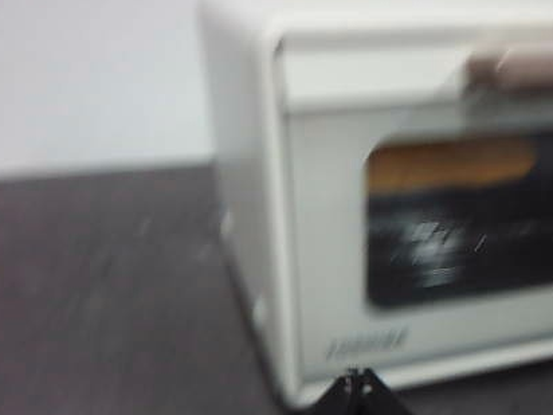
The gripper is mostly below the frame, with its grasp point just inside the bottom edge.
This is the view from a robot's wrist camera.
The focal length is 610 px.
**Question:** Robot, is the corn at (451, 163) under 340 mm from your finger tips? Write 1 for yes and 0 for no.
**Answer:** 1

